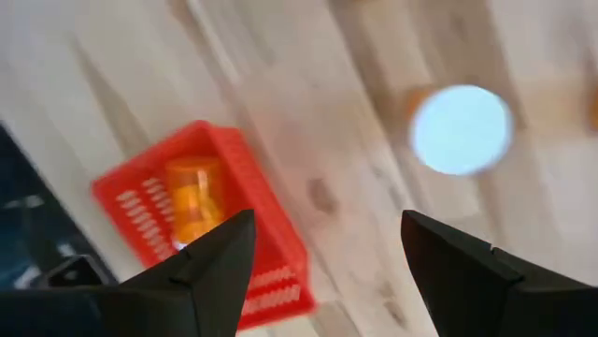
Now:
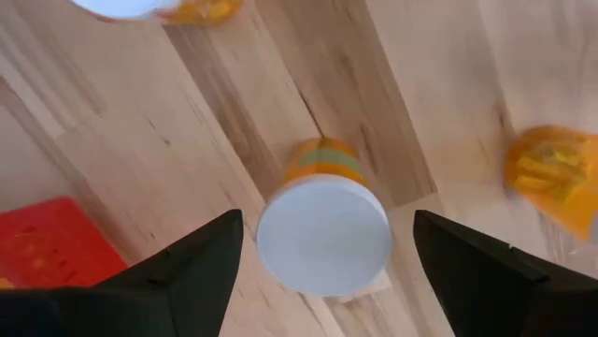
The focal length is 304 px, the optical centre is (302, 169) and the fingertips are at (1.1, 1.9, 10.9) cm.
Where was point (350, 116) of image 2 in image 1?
[459, 66]
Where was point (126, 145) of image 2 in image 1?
[285, 89]
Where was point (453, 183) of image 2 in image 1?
[543, 122]
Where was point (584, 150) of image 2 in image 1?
out of view
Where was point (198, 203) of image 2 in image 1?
[332, 137]
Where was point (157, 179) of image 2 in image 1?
[303, 116]
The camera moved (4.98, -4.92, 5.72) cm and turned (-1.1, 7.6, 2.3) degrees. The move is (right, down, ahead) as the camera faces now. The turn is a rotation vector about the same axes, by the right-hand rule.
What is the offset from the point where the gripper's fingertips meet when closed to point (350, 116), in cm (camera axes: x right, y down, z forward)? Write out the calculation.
Same point in image 1: (459, 66)
Lens distortion: small
Without the rotation = (459, 66) rotated by (1.1, -7.6, -2.3) degrees = (408, 60)
Parallax in x = 408 - 350 = 58 px
Pixels from centre = 408 - 302 = 106 px
Depth = (focal length × move right - pixels from centre × move ahead) / parallax = (304 × 4.98 - 106 × 5.72) / 58 = (1513.92 - 606.32) / 58 = 907.6 / 58 = 15.6 cm
Right of the camera = (x - centre x) × depth / focal length = (350 - 302) × 15.6 / 304 = 2.5 cm
Down from the camera = (y - centre y) × depth / focal length = (116 - 169) × 15.6 / 304 = -2.7 cm
Offset = (right, down, depth) - fingertips = (2.5, -2.7, 15.6) - (1.1, 1.9, 10.9) = (1.4, -4.6, 4.7) cm
Between the fingers? no
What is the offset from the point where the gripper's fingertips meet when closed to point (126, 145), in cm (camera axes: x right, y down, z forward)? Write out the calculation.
Same point in image 1: (285, 89)
Lens distortion: small
Without the rotation = (285, 89) rotated by (1.1, -7.6, -2.3) degrees = (240, 83)
Parallax in x = 240 - 126 = 114 px
Pixels from centre = 240 - 302 = -62 px
Depth = (focal length × move right - pixels from centre × move ahead) / parallax = (304 × 4.98 - (-62) × 5.72) / 114 = (1513.92 - (-354.64)) / 114 = 1868.56 / 114 = 16.4 cm
Right of the camera = (x - centre x) × depth / focal length = (126 - 302) × 16.4 / 304 = -9.5 cm
Down from the camera = (y - centre y) × depth / focal length = (145 - 169) × 16.4 / 304 = -1.3 cm
Offset = (right, down, depth) - fingertips = (-9.5, -1.3, 16.4) - (1.1, 1.9, 10.9) = (-10.6, -3.2, 5.5) cm
Between the fingers? no
